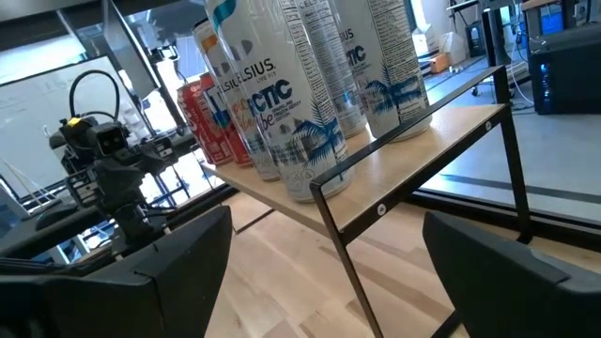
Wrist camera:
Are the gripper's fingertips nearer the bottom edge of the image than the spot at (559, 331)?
no
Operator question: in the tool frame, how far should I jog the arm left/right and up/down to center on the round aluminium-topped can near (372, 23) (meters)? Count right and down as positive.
(+0.049, -0.084)
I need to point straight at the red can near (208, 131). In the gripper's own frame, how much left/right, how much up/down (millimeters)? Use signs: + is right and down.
(-156, +50)
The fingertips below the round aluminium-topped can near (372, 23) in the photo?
yes
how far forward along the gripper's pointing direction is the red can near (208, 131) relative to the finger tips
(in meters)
0.348
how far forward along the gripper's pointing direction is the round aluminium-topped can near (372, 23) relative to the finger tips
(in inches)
8.0
